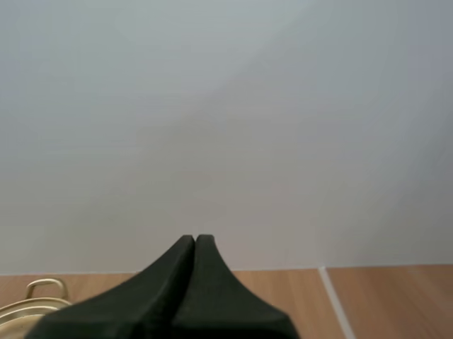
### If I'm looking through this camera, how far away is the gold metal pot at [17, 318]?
around 332 millimeters

